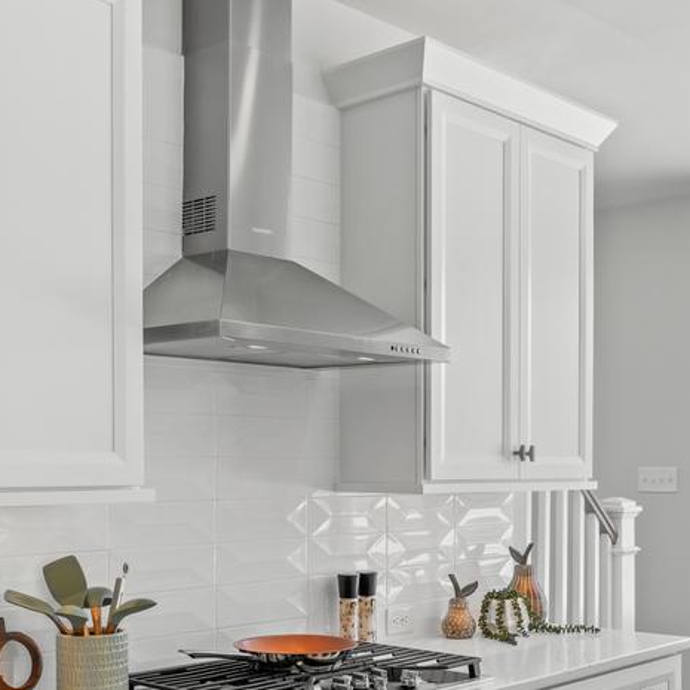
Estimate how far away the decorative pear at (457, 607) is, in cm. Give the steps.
Edge pixels: (468, 581), (456, 640)
True span ~ 18.9 cm
Span in the image = sqrt((468 - 456)**2 + (640 - 581)**2) = 60 px
Focal length ~ 1080 px
Distance from the camera = focal length * true span / span in the image = 1080 * 18.9 / 60 = 340.2 cm
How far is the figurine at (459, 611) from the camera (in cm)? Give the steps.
Edge pixels: (455, 575), (451, 640)
True span ~ 20.4 cm
Span in the image = sqrt((455 - 451)**2 + (640 - 575)**2) = 65 px
Distance from the camera = focal length * true span / span in the image = 1080 * 20.4 / 65 = 339.0 cm
